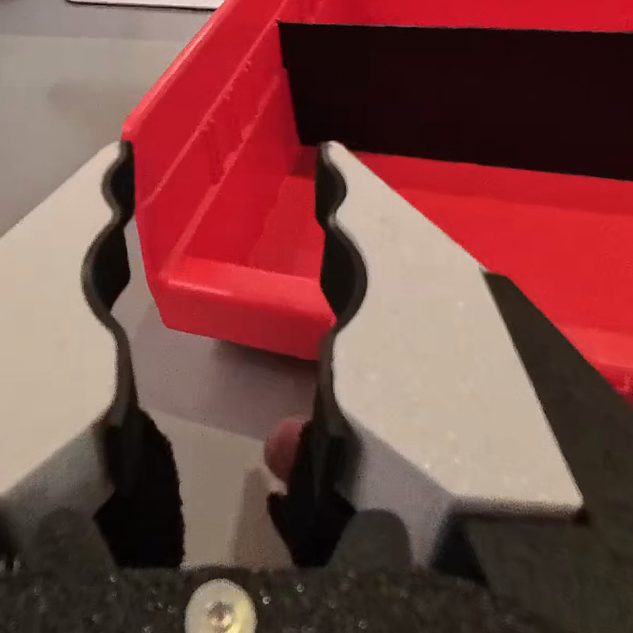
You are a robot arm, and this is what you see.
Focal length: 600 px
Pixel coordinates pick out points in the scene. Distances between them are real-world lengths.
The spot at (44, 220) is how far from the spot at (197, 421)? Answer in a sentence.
That's roughly 13.7 cm.
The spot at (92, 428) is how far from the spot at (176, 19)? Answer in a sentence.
That's roughly 47.0 cm.
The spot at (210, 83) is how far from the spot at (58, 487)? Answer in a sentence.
That's roughly 18.0 cm.
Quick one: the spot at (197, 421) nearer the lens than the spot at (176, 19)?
Yes
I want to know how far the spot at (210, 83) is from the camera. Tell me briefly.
Maybe 21.2 cm.
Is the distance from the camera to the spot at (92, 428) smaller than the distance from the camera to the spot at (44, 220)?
Yes
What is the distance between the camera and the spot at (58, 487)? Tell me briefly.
Roughly 6.8 cm.
